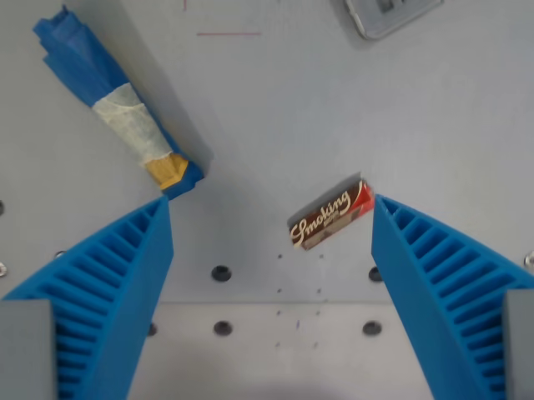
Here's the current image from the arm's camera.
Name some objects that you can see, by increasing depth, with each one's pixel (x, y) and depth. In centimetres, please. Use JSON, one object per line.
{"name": "blue plastic package", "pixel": [75, 55], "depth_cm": 33.5}
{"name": "brown rolling paper pack", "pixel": [356, 201], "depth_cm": 40.0}

